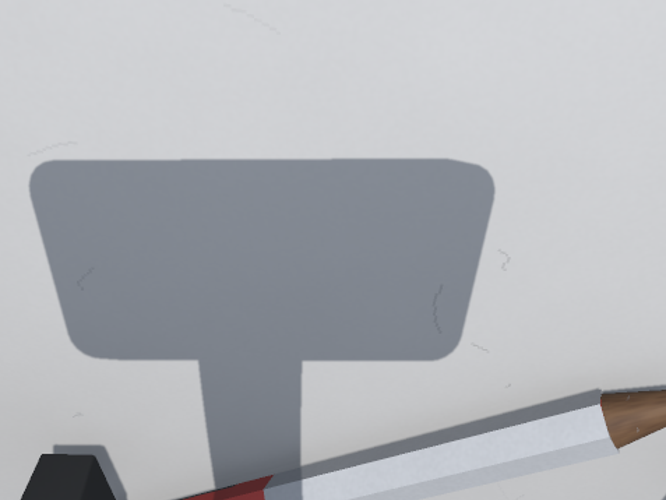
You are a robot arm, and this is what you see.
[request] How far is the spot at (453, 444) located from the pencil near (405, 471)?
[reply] 1 cm
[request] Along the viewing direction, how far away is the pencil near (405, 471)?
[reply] 13 cm
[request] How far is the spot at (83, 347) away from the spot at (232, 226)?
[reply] 3 cm
